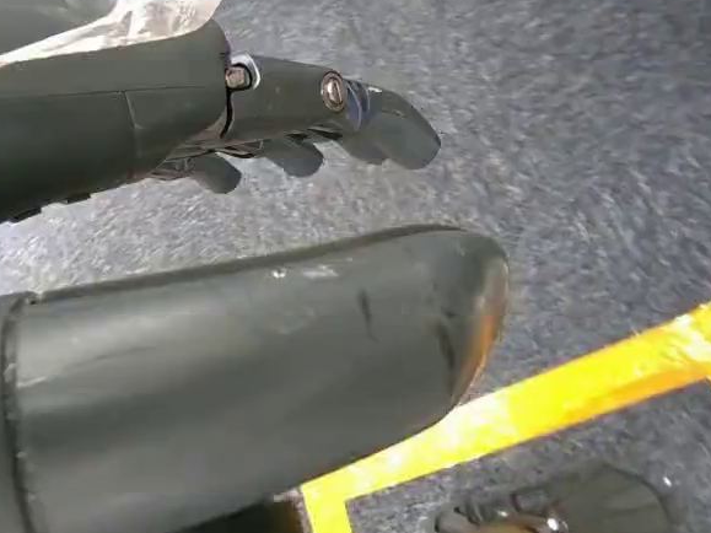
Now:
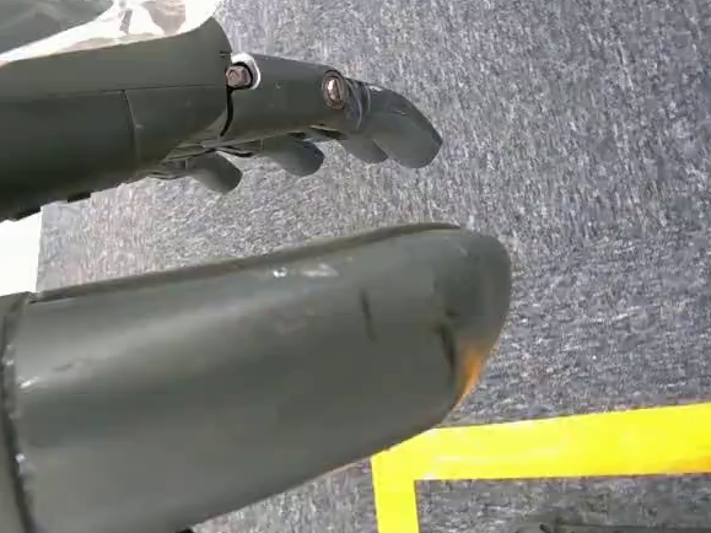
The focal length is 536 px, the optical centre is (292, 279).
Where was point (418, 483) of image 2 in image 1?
[347, 502]
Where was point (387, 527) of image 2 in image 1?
out of view
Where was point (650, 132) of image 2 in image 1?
[473, 163]
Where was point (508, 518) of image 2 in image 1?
[429, 512]
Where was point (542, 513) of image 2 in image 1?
[455, 499]
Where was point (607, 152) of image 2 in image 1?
[446, 184]
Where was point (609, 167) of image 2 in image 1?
[450, 195]
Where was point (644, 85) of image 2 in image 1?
[462, 129]
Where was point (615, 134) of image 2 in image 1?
[449, 169]
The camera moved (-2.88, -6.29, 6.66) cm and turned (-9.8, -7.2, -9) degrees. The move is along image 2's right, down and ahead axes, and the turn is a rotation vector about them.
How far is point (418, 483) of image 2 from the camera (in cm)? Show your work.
Match in image 1: (347, 502)
Lens distortion: small
Corrected for the turn = (347, 502) rotated by (9.8, 7.2, 9) degrees = (384, 414)
Disparity in y = 414 - 483 = -69 px
Pixels from centre = 414 - 279 = 135 px
Depth = (focal length * move down - pixels from centre * move ahead) / disparity = (536 * (-6.29) - 135 * 6.66) / (-69) = (-3371.44 - 899.1) / (-69) = -4270.54 / (-69) = 61.9 cm
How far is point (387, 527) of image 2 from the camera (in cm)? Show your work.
Match in image 1: out of view, so can't triangulate
Depth ≈ 64.4 cm
